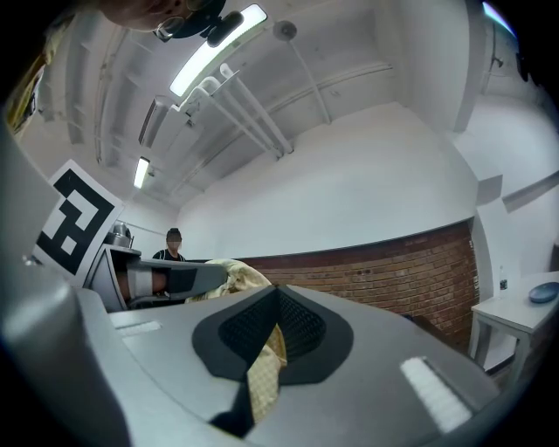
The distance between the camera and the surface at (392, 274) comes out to 0.85 meters.
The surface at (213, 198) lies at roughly 2.53 meters from the camera.
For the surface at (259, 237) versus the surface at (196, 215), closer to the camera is the surface at (259, 237).
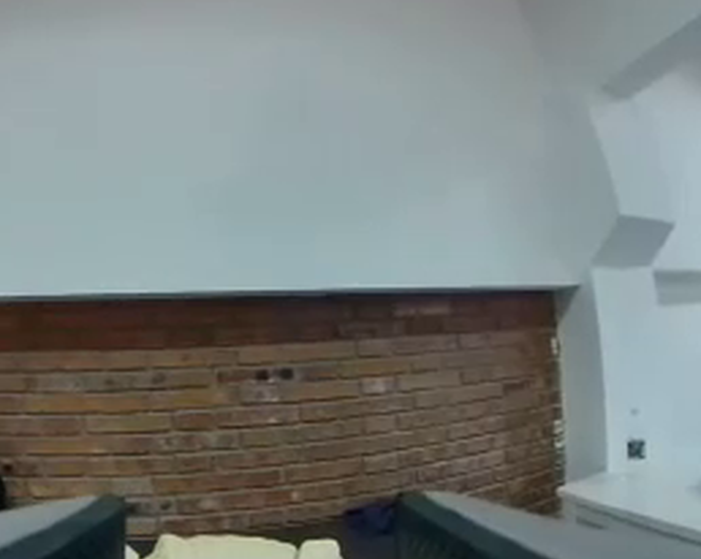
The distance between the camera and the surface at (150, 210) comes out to 0.97 meters.
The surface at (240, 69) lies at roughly 1.14 meters from the camera.
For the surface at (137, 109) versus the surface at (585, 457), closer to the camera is the surface at (137, 109).
